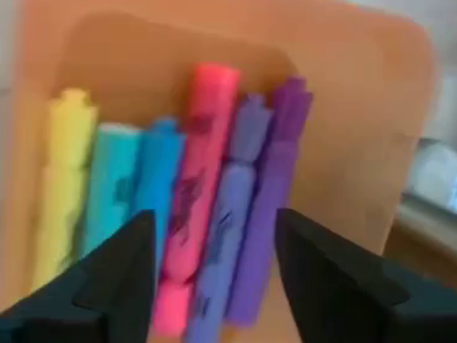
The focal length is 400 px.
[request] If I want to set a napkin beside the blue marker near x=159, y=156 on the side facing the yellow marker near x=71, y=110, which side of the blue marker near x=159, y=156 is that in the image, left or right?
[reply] left
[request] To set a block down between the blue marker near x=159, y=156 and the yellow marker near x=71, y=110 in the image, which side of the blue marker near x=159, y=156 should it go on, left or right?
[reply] left
